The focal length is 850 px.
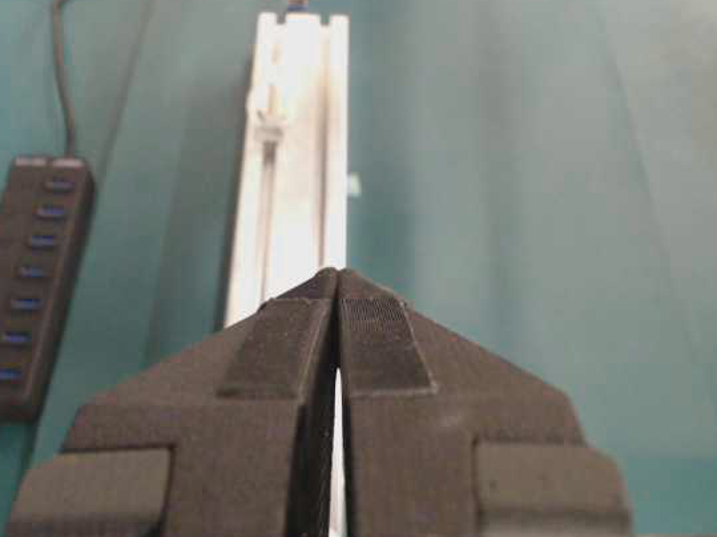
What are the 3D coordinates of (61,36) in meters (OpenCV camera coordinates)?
(-0.207, -0.162, 0.586)

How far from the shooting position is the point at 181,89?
0.560 metres

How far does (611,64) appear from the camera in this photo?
59.9 cm

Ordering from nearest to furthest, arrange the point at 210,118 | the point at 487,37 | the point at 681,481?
the point at 681,481 → the point at 210,118 → the point at 487,37

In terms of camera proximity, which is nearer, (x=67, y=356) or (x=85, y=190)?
(x=67, y=356)

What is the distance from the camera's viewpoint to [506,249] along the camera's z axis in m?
0.493

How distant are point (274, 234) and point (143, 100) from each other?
0.524 ft

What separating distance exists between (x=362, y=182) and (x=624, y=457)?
0.719ft

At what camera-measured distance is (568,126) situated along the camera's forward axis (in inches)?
21.94

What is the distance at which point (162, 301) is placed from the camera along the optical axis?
0.457 meters

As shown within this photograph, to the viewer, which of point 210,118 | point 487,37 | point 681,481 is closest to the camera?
point 681,481

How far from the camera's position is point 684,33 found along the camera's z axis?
2.053ft

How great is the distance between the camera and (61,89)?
55.0 cm

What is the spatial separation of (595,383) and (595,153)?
170mm

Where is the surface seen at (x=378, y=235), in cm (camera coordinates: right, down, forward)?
(1.2, -1.9, 49.4)

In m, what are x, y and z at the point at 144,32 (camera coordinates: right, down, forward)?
(-0.151, -0.167, 0.593)

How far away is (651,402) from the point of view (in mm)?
437

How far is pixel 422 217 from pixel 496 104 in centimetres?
11.6

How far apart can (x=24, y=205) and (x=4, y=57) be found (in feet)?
0.512

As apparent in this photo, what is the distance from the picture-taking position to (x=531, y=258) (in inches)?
19.26

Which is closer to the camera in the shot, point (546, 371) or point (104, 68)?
point (546, 371)

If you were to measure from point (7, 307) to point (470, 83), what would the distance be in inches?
13.00

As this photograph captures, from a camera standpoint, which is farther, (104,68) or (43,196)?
(104,68)
